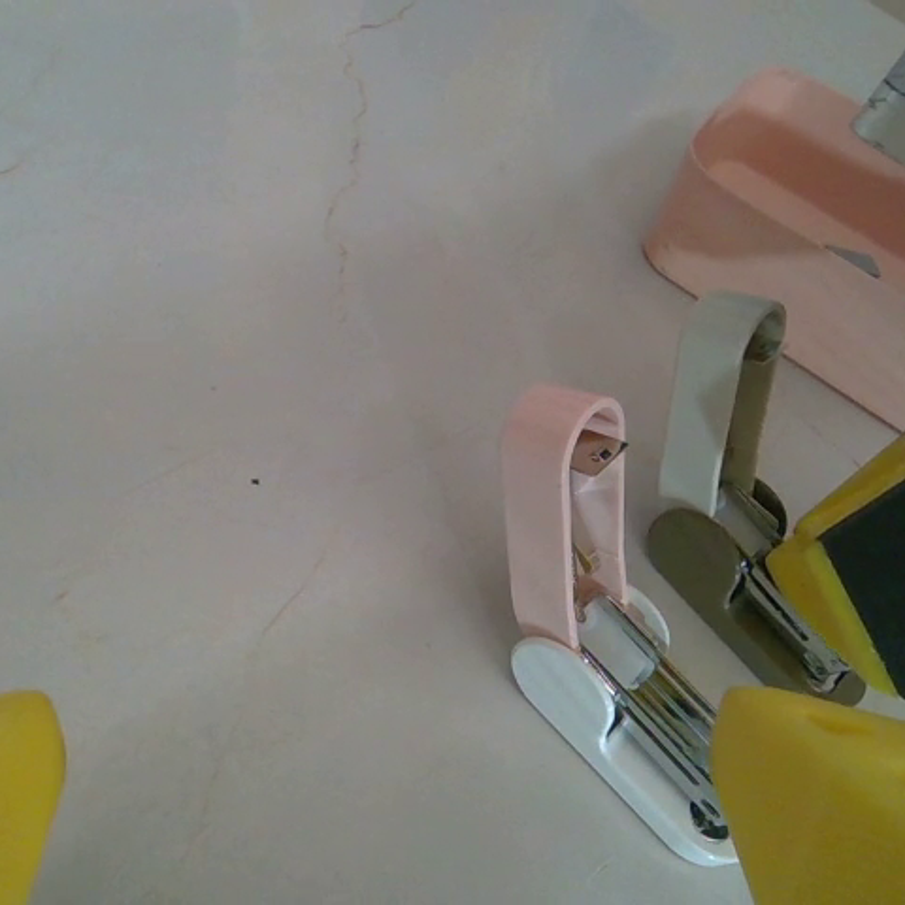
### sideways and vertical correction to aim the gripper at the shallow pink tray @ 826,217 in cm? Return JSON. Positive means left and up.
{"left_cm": -20.6, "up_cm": 2.2}

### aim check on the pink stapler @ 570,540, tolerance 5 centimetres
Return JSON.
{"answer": true}

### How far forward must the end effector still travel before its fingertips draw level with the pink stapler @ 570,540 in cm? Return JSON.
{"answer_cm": 5.2}

